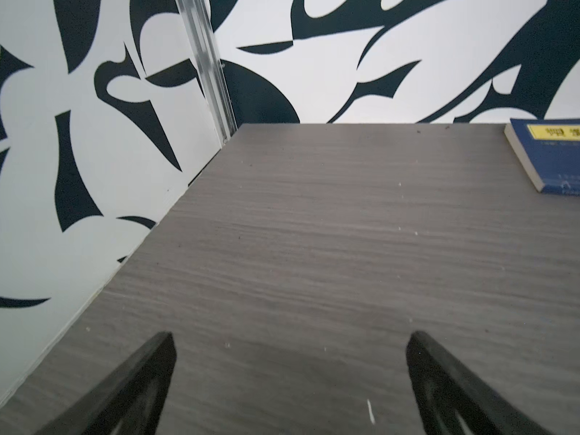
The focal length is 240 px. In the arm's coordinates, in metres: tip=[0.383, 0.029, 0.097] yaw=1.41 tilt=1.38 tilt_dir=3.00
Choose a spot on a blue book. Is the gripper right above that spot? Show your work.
Blue book: at (572, 153)
Where the gripper would land: (300, 417)
Gap right in the picture ≈ 0.314 m
Gap up in the picture ≈ 0.198 m
Picture right, in the arm's axes = (cos(yaw), sin(yaw)) = (cos(1.41), sin(1.41)) = (0.160, 0.987)
Picture up, in the arm's axes = (-sin(yaw), cos(yaw)) = (-0.987, 0.160)
Move = gap right · picture right + gap up · picture up = 0.314 · (0.160, 0.987) + 0.198 · (-0.987, 0.160) = (-0.145, 0.342) m
Target = tip + move = (0.383, 0.029) + (-0.145, 0.342) = (0.238, 0.371) m
Length of the move = √((-0.145)² + 0.342²) = 0.371 m
Lined up (within 0.02 m)? 0.371 ≥ 0.02, so no
